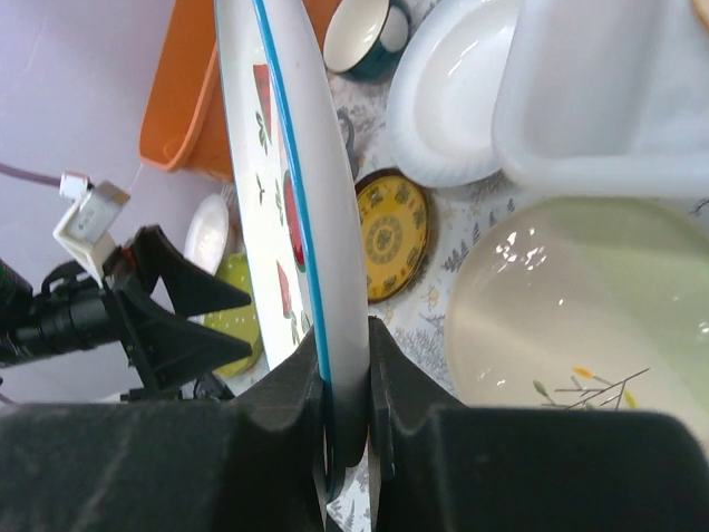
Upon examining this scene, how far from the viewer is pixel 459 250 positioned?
0.410m

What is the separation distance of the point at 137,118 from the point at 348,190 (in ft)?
2.669

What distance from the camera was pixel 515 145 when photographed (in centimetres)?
24.0

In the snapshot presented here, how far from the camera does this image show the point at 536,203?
360 millimetres

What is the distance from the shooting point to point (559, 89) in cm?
25.6

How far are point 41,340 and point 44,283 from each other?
47mm

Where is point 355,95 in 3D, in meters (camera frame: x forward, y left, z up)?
(0.578, -0.001, 0.225)

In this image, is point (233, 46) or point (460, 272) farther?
point (460, 272)

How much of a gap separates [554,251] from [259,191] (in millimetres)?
232

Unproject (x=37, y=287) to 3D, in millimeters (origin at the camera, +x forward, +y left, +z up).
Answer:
(749, 548, -37)

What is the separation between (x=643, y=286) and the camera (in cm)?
29.1

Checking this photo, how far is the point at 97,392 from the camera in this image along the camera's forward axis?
0.860 m

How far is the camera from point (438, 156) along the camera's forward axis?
40.7cm

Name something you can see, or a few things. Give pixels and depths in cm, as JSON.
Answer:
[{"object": "white plastic bin", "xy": [600, 103], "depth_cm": 28.4}, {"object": "leaf sprig", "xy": [619, 388], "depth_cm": 28.8}]

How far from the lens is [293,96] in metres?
0.088

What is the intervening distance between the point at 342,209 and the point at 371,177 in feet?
1.367

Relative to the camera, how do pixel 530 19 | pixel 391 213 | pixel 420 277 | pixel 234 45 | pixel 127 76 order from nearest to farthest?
1. pixel 234 45
2. pixel 530 19
3. pixel 420 277
4. pixel 391 213
5. pixel 127 76

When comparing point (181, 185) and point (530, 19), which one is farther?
point (181, 185)
